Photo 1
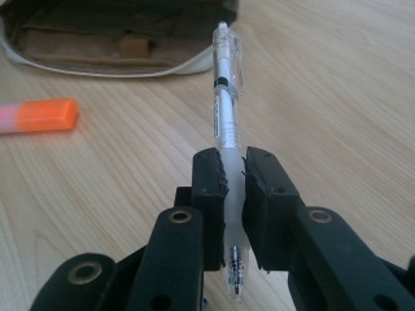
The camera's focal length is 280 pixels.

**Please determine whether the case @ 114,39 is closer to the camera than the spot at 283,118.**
No.

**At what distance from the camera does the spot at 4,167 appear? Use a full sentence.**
Looking through the camera, the spot at 4,167 is about 20.0 centimetres away.

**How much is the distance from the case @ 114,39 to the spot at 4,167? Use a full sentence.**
The distance separating the case @ 114,39 and the spot at 4,167 is roughly 13.9 centimetres.

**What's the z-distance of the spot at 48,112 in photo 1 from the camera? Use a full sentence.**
Measured from the camera, the spot at 48,112 in photo 1 is 20.4 centimetres away.

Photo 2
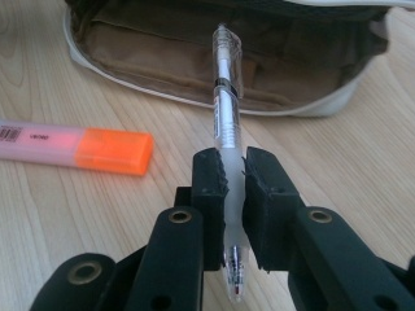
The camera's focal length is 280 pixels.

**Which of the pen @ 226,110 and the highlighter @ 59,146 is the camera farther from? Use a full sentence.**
Comparing how far the pen @ 226,110 and the highlighter @ 59,146 are from the camera, the farther is the highlighter.

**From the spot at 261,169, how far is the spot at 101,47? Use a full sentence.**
The direct distance between the spot at 261,169 and the spot at 101,47 works out to 17.8 centimetres.

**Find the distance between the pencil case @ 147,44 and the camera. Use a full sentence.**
Measured from the camera, the pencil case @ 147,44 is 20.7 centimetres away.

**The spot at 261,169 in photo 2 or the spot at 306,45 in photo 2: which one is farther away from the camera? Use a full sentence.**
Between the spot at 306,45 in photo 2 and the spot at 261,169 in photo 2, the one that lies farther from the camera is the spot at 306,45 in photo 2.

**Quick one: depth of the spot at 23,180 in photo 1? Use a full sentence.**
Seen from the camera, the spot at 23,180 in photo 1 lies at a depth of 19.2 centimetres.

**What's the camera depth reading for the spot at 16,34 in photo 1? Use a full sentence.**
Measured from the camera, the spot at 16,34 in photo 1 is 26.1 centimetres away.

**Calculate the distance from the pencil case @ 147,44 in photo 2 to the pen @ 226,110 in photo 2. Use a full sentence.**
The Euclidean distance from the pencil case @ 147,44 in photo 2 to the pen @ 226,110 in photo 2 measures 12.8 centimetres.

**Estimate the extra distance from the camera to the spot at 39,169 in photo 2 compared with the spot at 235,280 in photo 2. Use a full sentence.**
The spot at 39,169 in photo 2 is farther from the camera than the spot at 235,280 in photo 2 by 8.5 centimetres.

